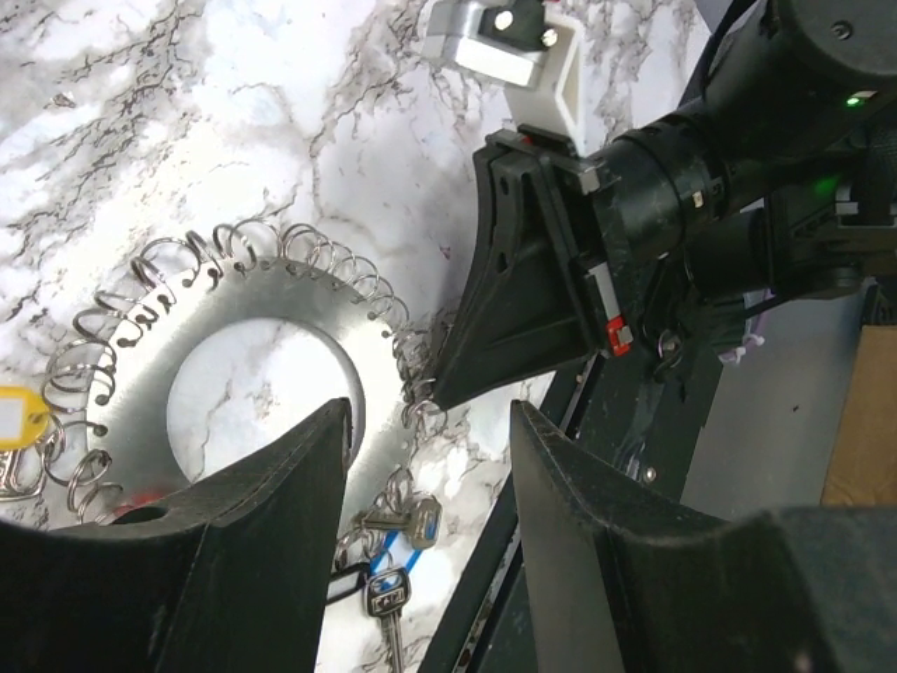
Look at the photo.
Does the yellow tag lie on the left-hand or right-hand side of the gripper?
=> left
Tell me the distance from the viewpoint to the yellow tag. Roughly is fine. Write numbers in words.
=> nineteen centimetres
